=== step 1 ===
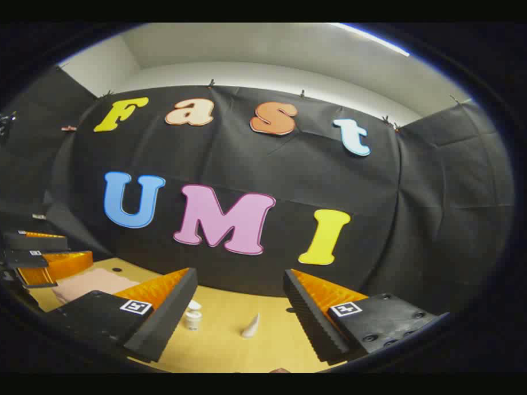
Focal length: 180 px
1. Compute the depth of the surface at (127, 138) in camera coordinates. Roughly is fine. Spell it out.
Sixty centimetres
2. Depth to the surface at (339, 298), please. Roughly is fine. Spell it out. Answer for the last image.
Eight centimetres
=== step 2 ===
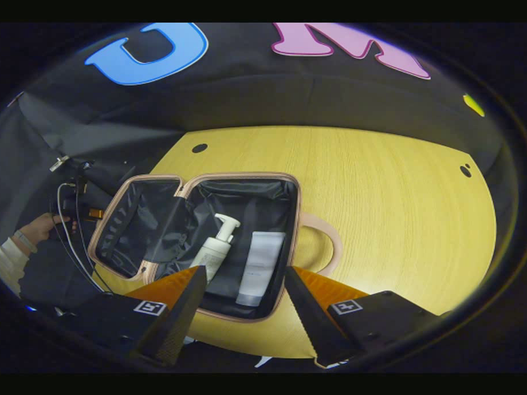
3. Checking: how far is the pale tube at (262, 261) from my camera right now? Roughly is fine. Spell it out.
Twenty-six centimetres
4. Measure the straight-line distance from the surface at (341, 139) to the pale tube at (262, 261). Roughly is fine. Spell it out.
Forty-three centimetres
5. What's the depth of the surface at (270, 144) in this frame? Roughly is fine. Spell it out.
Forty-seven centimetres
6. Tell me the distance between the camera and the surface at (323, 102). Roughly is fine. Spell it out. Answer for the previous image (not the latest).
Seventy-one centimetres
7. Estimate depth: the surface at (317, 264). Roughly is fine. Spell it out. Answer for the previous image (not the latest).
Sixty-eight centimetres
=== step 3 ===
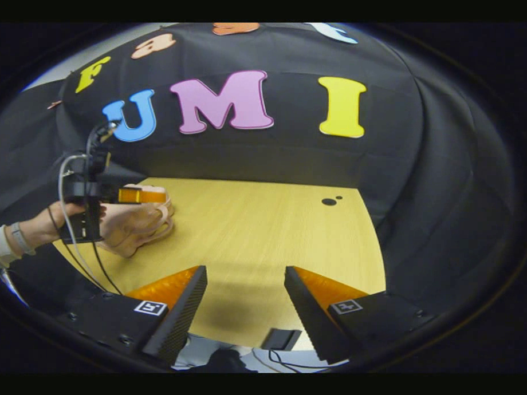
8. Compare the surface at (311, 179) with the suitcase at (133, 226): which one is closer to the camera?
The suitcase at (133, 226)
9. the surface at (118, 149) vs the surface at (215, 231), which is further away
The surface at (118, 149)
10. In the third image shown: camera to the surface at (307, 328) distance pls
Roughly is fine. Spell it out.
Eight centimetres
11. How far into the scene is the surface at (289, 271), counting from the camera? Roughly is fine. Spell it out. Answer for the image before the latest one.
Thirteen centimetres
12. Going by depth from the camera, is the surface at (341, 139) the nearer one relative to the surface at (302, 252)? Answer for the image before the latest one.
No
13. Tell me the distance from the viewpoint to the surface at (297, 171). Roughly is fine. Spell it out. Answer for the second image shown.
Thirty-nine centimetres
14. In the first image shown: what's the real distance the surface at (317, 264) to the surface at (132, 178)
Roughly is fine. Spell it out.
Ninety-five centimetres
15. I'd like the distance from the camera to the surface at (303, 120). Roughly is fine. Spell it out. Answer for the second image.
Forty-six centimetres
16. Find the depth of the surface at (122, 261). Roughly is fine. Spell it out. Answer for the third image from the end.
Sixty-three centimetres
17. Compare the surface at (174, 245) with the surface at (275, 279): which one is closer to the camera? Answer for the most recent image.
The surface at (275, 279)
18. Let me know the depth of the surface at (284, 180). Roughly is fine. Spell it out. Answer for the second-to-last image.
Twenty-nine centimetres
